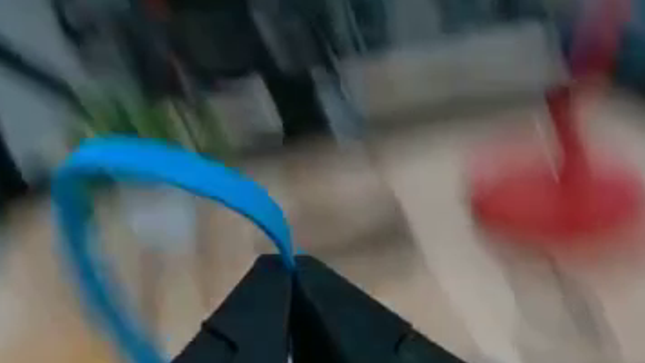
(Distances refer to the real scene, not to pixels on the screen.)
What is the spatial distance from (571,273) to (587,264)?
0.019m

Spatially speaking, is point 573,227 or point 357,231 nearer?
point 573,227

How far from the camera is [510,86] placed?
775 millimetres

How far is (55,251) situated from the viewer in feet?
1.947

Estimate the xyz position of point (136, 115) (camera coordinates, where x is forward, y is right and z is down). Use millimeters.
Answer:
(513, -169, -60)

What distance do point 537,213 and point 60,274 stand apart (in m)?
0.451

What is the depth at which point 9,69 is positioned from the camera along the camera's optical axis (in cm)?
57.2

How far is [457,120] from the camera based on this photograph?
73.8cm

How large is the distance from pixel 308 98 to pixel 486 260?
29.3cm

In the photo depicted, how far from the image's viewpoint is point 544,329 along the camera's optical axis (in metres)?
0.463

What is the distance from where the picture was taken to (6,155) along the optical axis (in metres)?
0.608

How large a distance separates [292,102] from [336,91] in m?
0.084

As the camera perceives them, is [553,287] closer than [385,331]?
No

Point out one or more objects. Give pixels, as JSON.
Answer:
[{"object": "blue rubber band", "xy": [134, 202]}]

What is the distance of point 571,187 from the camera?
56.6 cm

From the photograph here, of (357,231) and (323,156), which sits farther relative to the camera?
(323,156)

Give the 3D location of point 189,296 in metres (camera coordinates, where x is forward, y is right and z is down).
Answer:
(0.519, -0.121, 0.104)

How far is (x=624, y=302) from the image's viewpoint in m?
0.481
